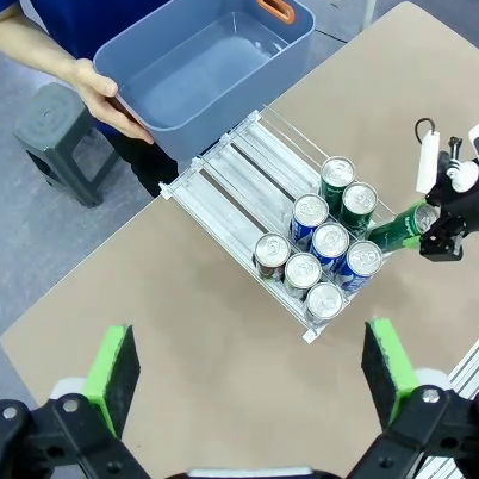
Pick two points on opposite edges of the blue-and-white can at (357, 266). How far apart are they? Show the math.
Actual span: about 4.7 cm
Edges: (346, 255), (370, 278)
Span in pixels = sqrt((370 - 346)^2 + (278 - 255)^2) = 33 px
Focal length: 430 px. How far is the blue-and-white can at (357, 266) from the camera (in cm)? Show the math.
Depth = focal length * actual span / span in pixels = 430 * 4.7 / 33 = 61.2 cm
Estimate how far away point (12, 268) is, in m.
1.66
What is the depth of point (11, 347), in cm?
68.9
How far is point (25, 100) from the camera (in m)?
2.00
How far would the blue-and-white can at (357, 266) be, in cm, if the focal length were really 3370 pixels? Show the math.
Depth = focal length * actual span / span in pixels = 3370 * 4.7 / 33 = 480.0 cm
